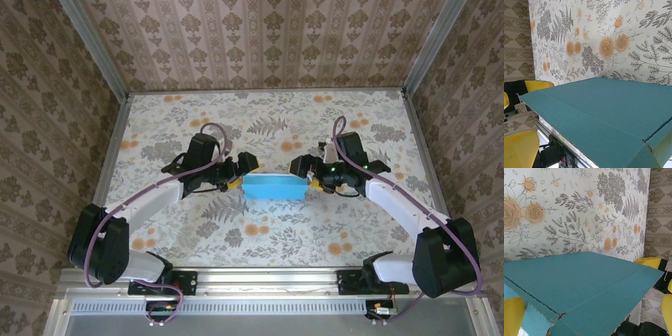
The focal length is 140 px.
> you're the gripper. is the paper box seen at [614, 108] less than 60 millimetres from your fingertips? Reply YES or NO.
YES.
